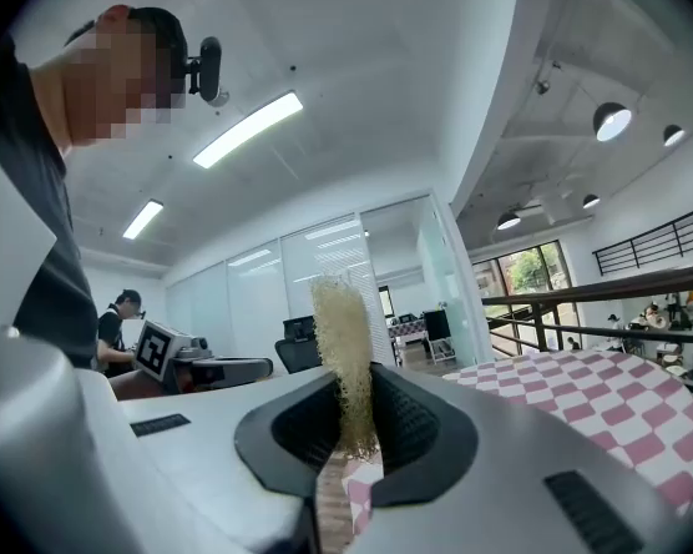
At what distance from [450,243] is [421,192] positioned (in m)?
0.671

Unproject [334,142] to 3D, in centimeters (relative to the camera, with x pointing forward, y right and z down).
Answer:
(217.3, -18.8, -178.7)

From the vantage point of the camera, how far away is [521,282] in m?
3.632

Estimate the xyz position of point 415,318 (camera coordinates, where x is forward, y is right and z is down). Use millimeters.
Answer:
(3153, 1216, 753)

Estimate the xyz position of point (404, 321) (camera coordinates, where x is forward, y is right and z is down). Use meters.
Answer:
(3.236, 1.034, 0.807)

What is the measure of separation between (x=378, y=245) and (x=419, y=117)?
266.7 cm

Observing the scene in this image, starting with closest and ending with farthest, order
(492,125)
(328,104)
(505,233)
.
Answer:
(492,125), (328,104), (505,233)

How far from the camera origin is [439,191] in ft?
6.051

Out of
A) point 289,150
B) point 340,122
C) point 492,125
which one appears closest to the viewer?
point 492,125

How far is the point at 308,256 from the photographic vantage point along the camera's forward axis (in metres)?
2.157

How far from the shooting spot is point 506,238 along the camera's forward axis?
136.16 inches

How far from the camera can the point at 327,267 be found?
2.082 meters

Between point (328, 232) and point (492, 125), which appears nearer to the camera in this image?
point (492, 125)

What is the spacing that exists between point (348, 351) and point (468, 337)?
2.151 meters

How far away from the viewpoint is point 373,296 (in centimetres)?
190.7

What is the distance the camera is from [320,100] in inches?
61.53

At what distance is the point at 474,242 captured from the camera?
364.1cm

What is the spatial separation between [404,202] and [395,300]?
2727mm

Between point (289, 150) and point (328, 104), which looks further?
point (289, 150)

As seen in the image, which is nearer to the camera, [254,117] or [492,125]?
[492,125]

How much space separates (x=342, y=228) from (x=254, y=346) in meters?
1.805

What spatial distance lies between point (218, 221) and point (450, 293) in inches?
139.15

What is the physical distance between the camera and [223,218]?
2.640m
